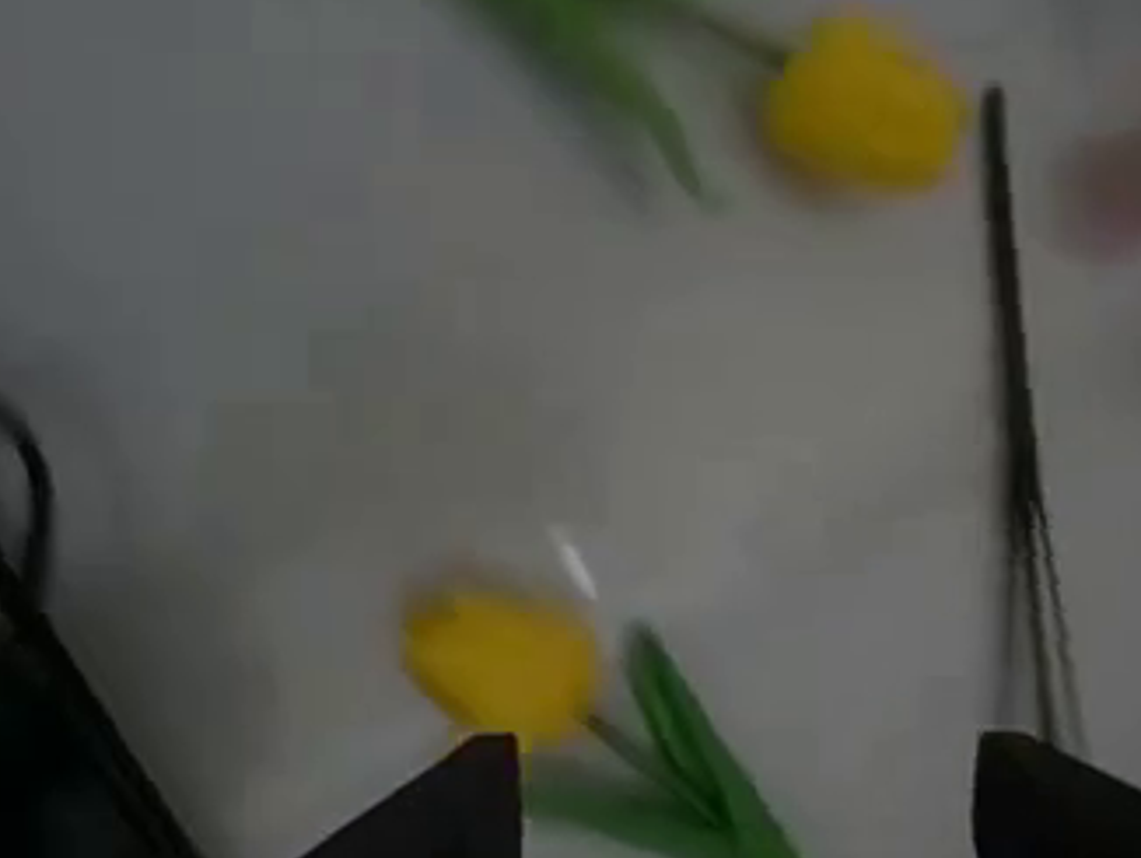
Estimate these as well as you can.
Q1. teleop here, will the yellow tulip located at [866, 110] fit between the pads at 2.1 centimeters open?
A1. Nope

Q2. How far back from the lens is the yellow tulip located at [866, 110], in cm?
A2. 26.1

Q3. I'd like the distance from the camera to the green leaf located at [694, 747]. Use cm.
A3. 31.1

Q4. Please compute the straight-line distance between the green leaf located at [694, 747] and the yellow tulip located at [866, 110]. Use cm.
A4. 16.6

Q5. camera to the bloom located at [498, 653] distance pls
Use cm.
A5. 27.0

